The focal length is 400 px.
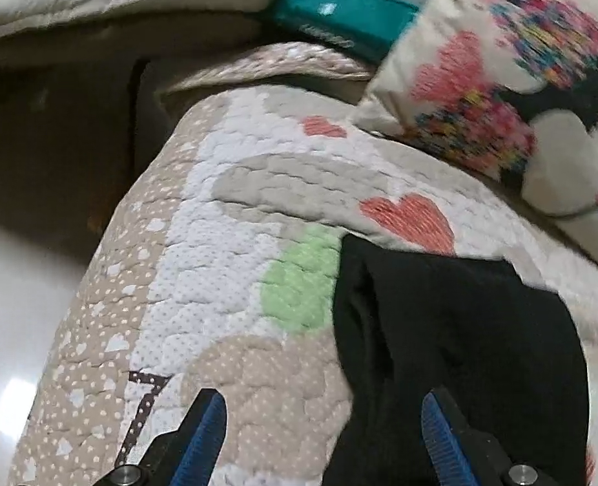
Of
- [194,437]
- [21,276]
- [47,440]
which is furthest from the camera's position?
[21,276]

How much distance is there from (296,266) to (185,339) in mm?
90

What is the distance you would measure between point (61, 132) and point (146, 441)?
82.6 cm

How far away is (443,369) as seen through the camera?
0.598 ft

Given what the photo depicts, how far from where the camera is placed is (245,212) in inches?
11.22

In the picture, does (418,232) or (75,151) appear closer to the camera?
(418,232)

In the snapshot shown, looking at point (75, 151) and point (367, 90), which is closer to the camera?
point (367, 90)

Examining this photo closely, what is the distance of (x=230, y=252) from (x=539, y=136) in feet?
1.072

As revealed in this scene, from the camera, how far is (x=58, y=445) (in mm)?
173

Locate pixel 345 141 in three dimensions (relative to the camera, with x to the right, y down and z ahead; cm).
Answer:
(4.3, -9.7, 36.8)

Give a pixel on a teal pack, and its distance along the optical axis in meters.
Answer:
(346, 8), 0.416 meters

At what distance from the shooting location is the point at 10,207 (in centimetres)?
60.8

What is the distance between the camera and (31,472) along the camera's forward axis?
165 millimetres

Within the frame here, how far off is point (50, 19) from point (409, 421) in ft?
1.547

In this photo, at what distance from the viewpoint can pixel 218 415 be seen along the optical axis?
4.13 inches

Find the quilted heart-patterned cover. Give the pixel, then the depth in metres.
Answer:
(210, 244), 0.259 metres

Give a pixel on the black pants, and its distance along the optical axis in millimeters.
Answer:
[456, 367], 189 millimeters

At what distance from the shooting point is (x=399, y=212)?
332 millimetres

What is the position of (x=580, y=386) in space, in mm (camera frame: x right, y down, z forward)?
(180, 87, 195)

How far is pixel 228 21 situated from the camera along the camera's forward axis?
389 mm
